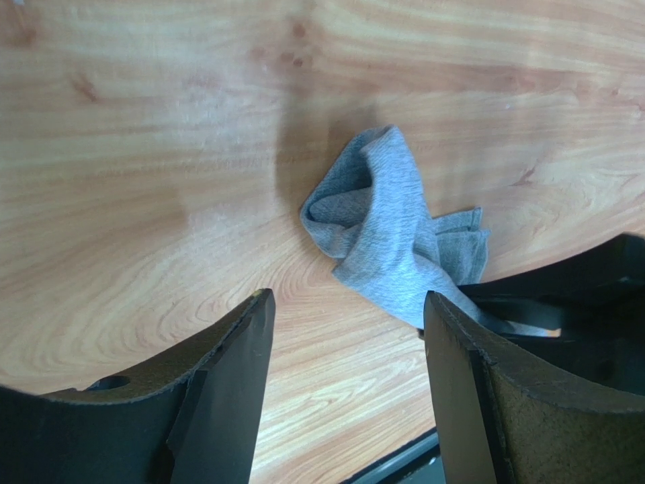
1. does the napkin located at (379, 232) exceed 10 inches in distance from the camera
No.
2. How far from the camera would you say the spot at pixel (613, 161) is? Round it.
14 inches.
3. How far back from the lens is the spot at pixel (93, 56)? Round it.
Approximately 5 inches.
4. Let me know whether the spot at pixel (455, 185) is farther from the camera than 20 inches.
No.
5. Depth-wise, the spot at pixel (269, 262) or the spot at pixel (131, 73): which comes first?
Pretty sure it's the spot at pixel (131, 73).
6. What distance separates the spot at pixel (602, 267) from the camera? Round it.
The depth is 7 inches.
